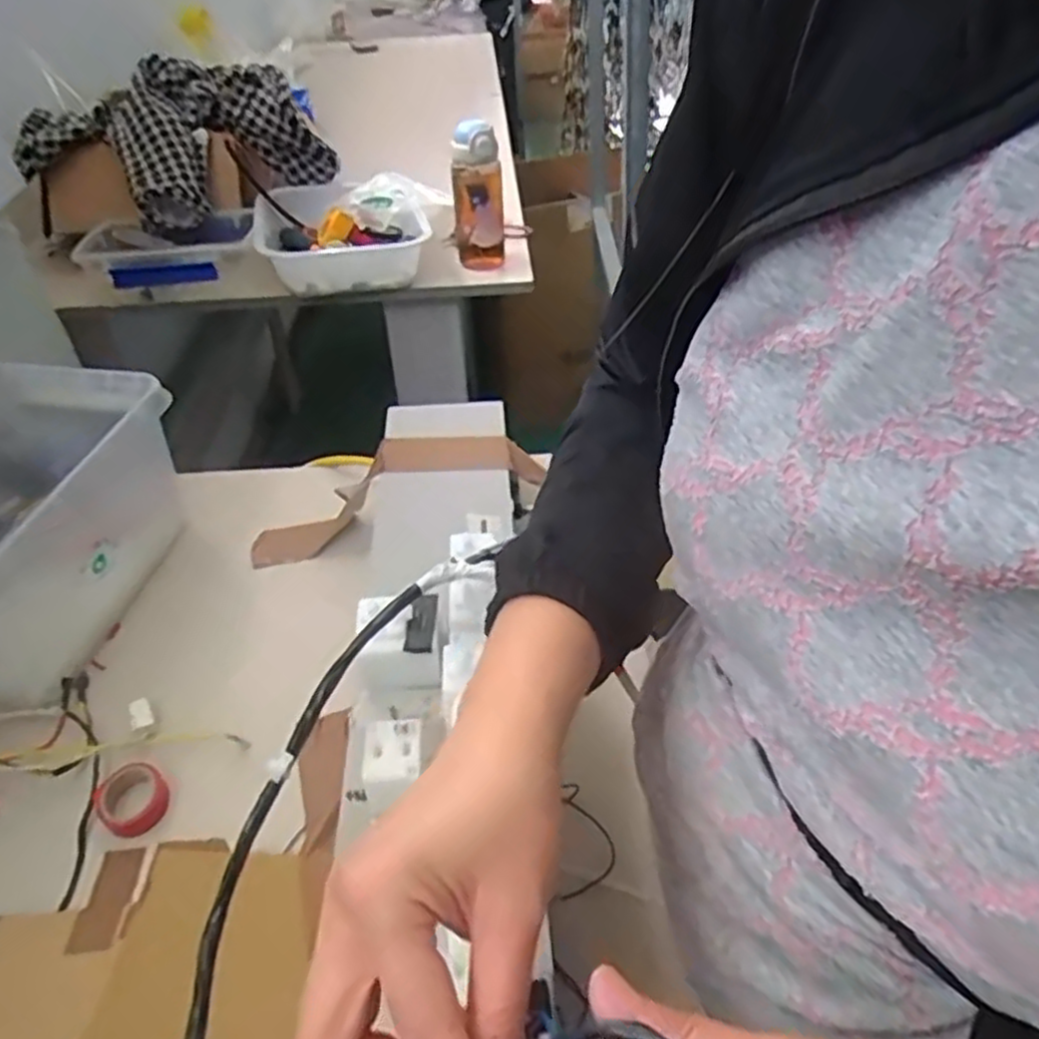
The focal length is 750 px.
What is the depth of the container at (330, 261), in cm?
118.7
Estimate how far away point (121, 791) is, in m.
0.489
